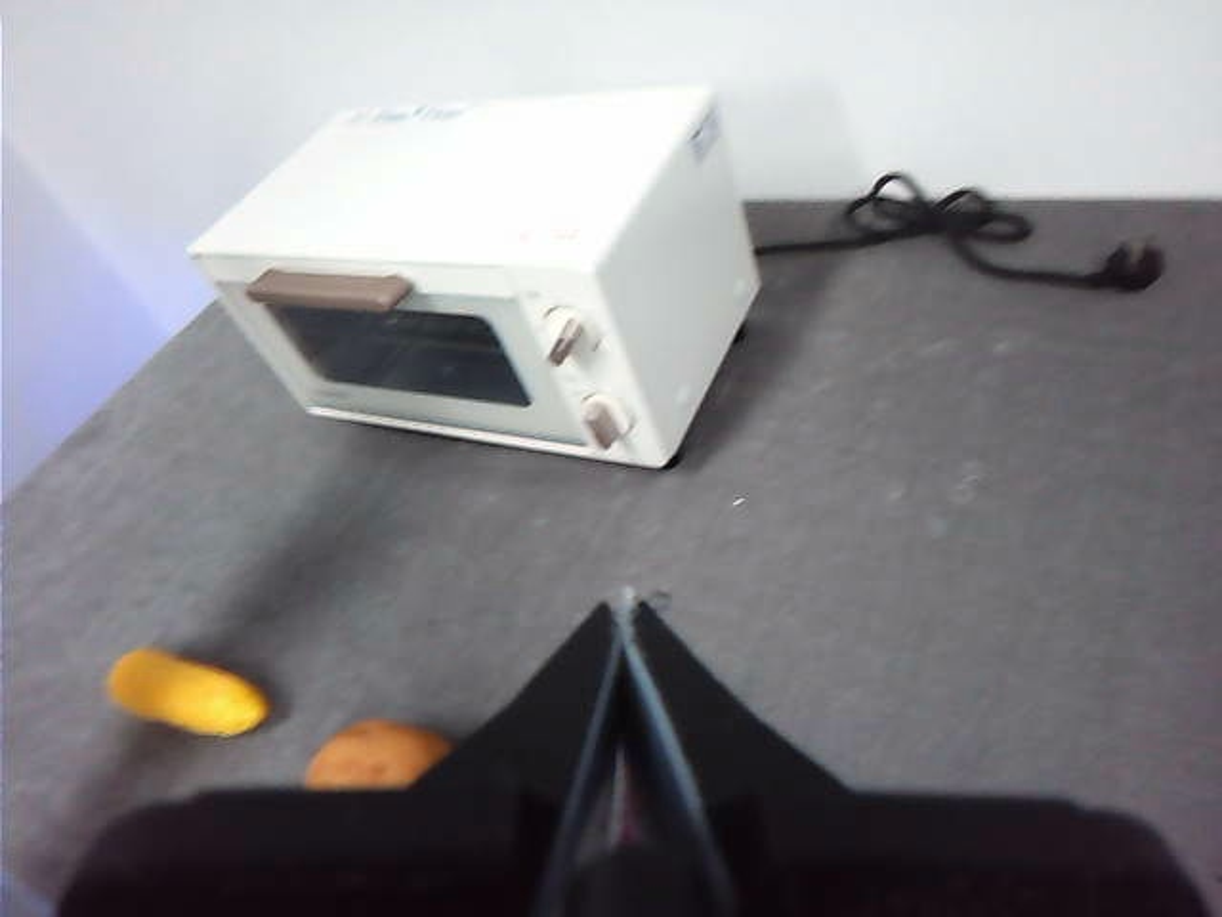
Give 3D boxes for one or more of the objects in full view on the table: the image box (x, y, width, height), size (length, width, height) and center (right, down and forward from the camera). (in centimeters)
1. yellow toy vegetable: [107, 648, 162, 88]; [12.2, 4.0, 3.7]; [-28.3, 16.5, 59.5] cm

